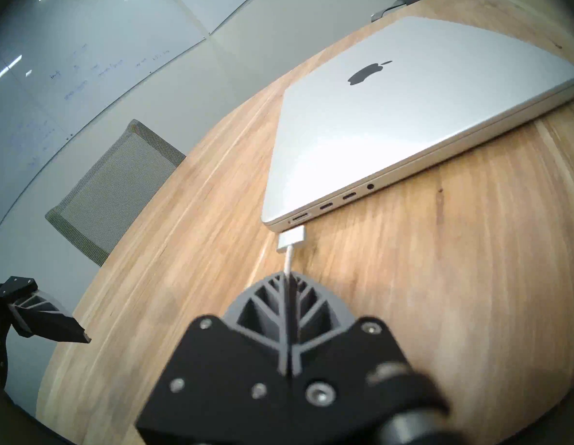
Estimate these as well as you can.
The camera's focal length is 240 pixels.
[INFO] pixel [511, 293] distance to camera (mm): 68
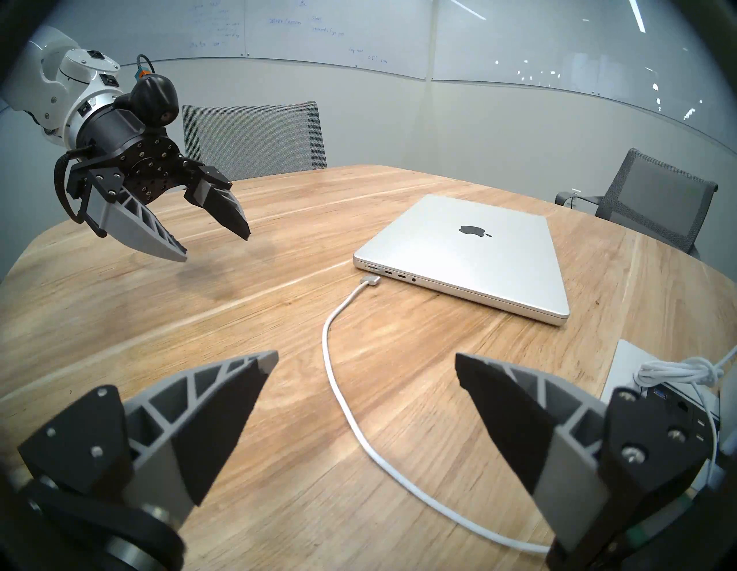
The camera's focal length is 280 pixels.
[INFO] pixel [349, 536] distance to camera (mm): 110
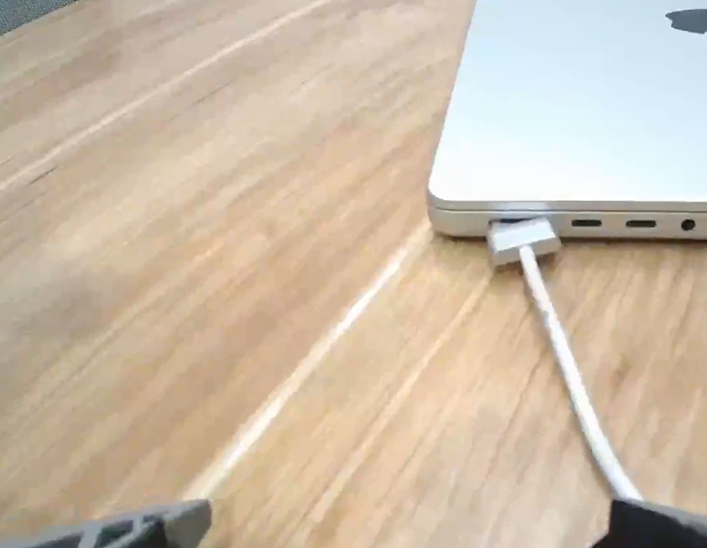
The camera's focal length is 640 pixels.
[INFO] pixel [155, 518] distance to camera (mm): 96
